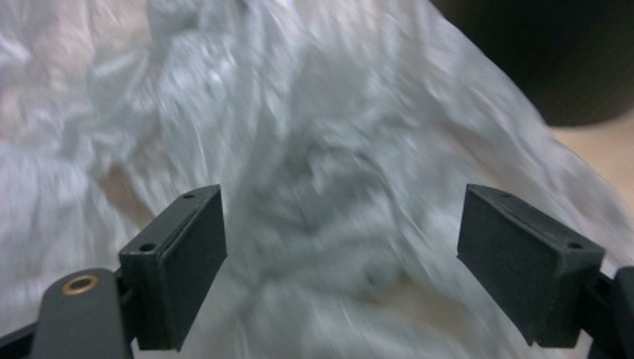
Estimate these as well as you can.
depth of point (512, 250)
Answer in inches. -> about 3.1 in
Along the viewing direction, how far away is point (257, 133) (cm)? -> about 21.2 cm
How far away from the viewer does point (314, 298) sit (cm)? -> about 16.4 cm
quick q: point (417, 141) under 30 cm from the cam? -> yes
